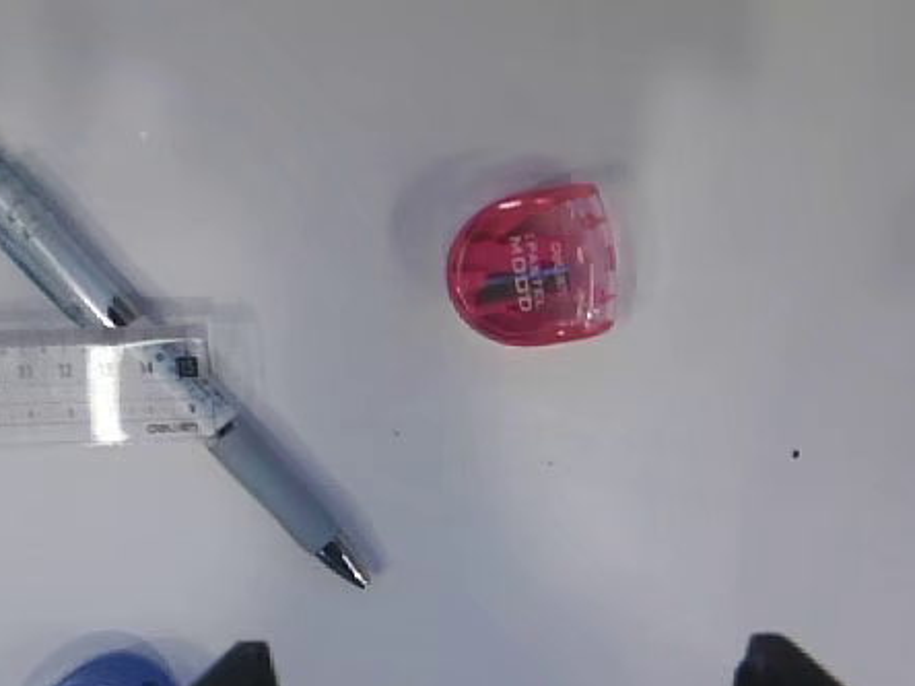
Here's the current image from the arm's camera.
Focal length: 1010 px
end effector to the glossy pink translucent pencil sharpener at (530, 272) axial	0.136 metres
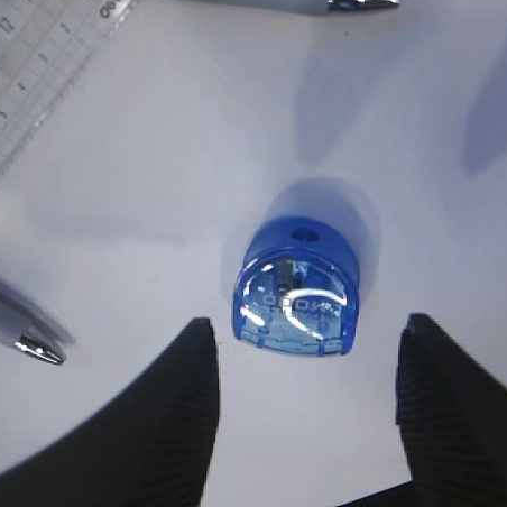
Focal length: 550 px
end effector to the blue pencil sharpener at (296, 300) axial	0.029 metres
